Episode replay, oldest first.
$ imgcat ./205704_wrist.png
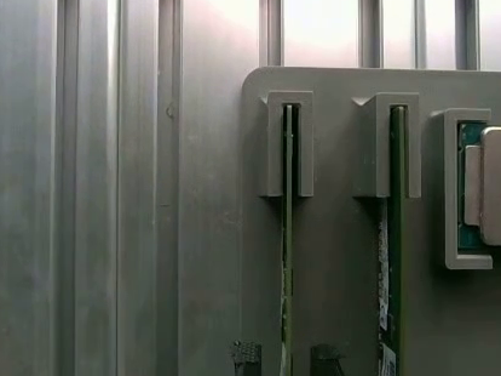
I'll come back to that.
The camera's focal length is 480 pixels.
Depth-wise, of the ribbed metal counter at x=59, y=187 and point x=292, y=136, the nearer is point x=292, y=136.
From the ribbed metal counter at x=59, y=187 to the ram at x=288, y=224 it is 93 mm.
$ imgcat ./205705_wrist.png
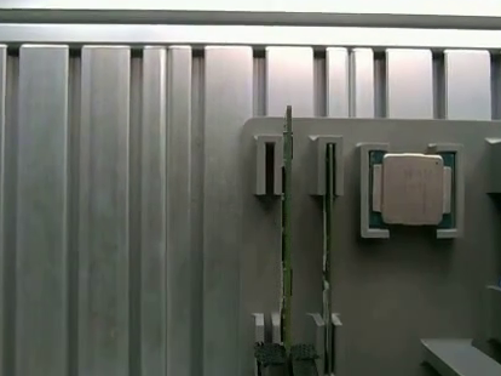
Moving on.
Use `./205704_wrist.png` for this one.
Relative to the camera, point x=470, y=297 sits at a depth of 180 mm.
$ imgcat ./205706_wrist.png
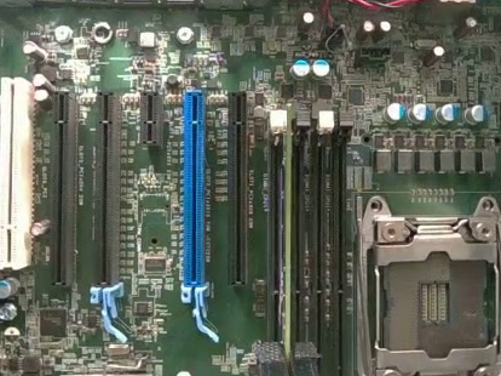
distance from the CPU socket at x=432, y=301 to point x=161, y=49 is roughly 180 mm
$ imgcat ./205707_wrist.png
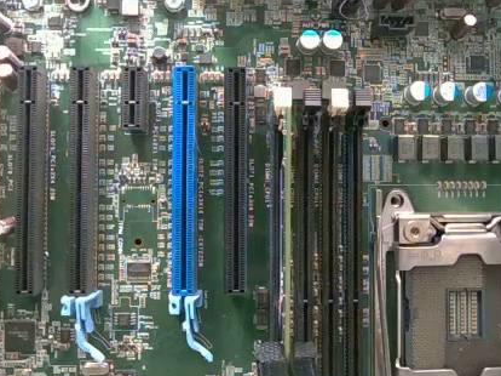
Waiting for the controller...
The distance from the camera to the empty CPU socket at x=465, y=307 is 197 mm.
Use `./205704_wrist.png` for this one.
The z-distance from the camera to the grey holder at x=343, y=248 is 180 mm.
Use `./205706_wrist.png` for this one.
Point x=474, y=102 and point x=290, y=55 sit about 95 mm from each other.
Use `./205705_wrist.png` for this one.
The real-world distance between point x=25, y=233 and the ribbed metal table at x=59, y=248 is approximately 24 mm.
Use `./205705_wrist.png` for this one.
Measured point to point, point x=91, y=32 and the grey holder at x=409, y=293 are 265 mm apart.
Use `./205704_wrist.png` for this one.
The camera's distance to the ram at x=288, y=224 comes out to 156 mm.
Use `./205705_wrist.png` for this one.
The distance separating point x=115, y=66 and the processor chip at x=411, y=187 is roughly 203 mm.
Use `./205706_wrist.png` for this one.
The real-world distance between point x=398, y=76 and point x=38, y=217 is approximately 188 mm.
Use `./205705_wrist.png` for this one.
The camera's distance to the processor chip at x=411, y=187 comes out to 289 mm.
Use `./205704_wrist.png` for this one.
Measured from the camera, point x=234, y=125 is 186 mm away.
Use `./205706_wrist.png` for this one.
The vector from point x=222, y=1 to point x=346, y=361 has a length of 182 mm.
